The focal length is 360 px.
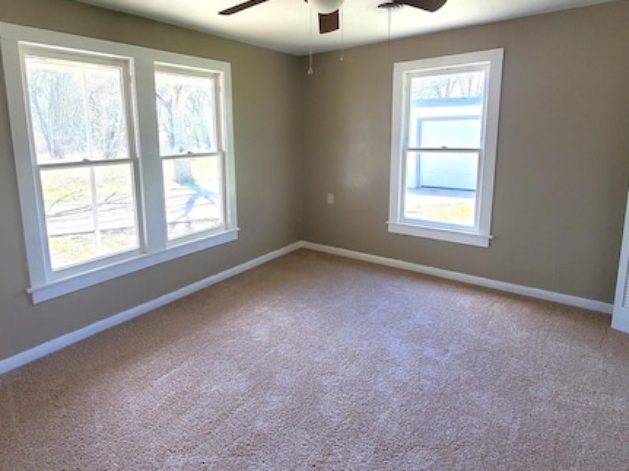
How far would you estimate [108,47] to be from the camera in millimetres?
2392

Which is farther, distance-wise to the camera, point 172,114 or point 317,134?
point 317,134

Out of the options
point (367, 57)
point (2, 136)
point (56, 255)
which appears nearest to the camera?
point (2, 136)

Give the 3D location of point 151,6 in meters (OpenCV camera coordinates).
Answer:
(-1.20, -1.68, 2.36)

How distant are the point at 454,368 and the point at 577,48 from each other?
2.61 metres

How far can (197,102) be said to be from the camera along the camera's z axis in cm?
326

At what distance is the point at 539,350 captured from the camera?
9.15 feet

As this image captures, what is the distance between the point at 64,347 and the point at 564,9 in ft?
15.0

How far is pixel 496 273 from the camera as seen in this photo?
3745 mm

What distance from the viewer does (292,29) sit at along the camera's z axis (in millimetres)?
3132

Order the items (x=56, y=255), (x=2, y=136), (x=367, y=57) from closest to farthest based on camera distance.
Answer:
1. (x=2, y=136)
2. (x=56, y=255)
3. (x=367, y=57)

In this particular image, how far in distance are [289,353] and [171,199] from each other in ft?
5.53

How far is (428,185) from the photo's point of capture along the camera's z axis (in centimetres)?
398

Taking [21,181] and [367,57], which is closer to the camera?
[21,181]

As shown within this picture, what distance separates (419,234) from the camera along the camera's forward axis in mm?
4053

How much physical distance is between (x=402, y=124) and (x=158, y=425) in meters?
3.36

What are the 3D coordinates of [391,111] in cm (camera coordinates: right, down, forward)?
(79, -135, 387)

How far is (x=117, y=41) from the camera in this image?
245cm

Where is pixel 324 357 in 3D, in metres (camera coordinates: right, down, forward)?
(0.04, 0.80, 2.61)

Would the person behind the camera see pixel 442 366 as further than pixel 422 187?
No

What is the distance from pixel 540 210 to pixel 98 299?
3748mm

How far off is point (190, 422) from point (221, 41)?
10.4 ft

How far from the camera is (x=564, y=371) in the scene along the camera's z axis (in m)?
2.59
